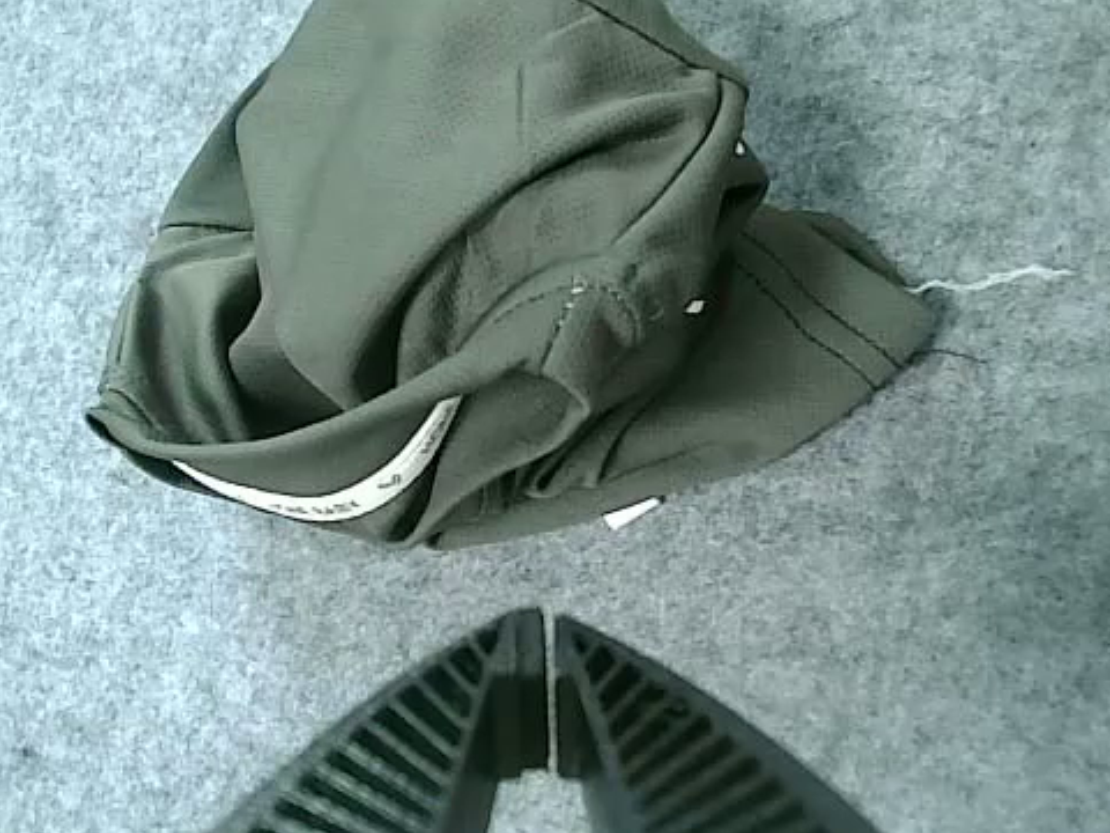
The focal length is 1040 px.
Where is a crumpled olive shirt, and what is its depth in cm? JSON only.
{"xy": [472, 251], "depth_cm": 18.5}
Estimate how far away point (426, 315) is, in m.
0.19
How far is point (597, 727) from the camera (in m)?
0.11
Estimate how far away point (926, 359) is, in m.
0.22
